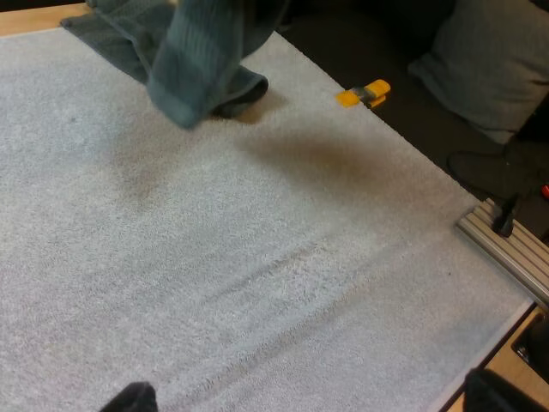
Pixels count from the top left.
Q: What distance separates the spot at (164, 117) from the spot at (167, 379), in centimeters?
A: 31
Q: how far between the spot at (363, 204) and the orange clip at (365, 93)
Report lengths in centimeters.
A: 24
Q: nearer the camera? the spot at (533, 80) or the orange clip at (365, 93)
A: orange clip at (365, 93)
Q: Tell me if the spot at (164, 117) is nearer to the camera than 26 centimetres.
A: no
